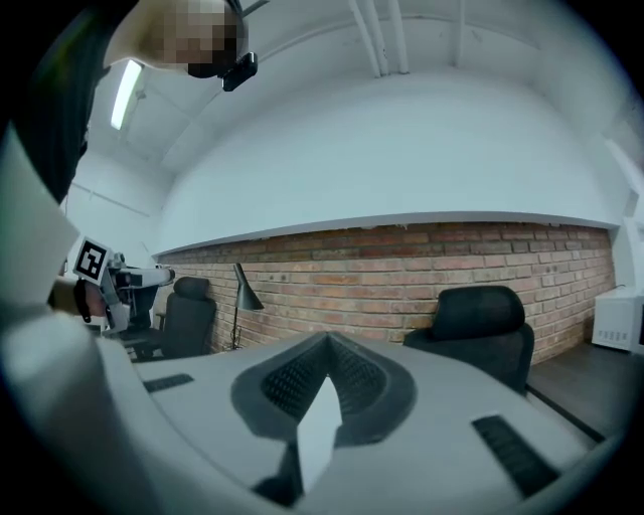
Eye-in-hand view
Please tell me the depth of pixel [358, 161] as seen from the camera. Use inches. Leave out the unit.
25.7
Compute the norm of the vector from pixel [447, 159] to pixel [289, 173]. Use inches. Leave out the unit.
31.9
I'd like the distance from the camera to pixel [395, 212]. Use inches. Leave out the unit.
21.0
